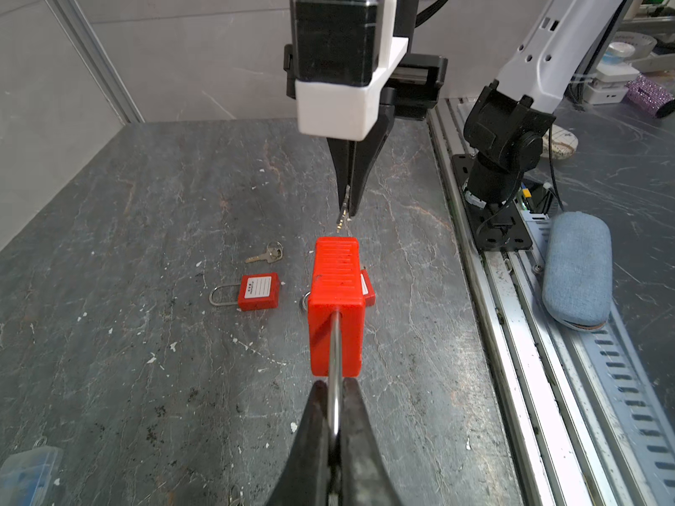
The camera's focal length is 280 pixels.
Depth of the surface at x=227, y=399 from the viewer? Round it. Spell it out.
Thirty centimetres
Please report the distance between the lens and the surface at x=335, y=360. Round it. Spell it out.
Nine centimetres
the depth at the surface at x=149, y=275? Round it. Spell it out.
Forty centimetres
